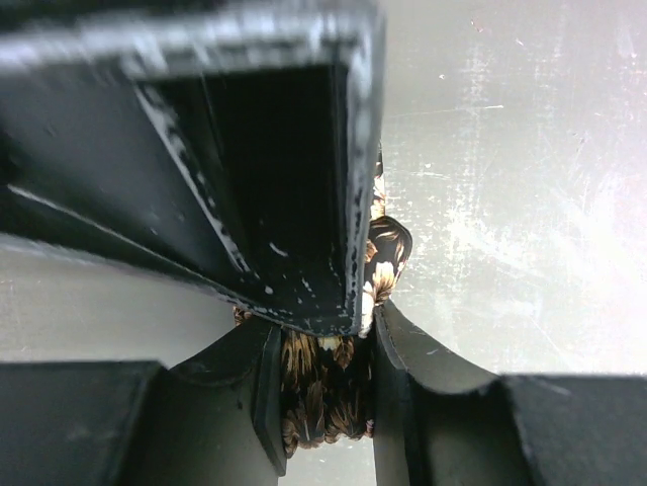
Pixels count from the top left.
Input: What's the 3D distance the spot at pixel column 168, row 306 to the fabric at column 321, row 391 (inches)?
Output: 3.1in
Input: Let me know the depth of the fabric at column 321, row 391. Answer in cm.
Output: 10.8cm
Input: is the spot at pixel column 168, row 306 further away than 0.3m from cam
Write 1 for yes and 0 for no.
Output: 0
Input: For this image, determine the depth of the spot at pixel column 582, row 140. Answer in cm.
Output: 14.9cm
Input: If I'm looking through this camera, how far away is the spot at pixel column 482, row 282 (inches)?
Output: 6.2in
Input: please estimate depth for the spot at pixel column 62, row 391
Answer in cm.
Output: 3.3cm
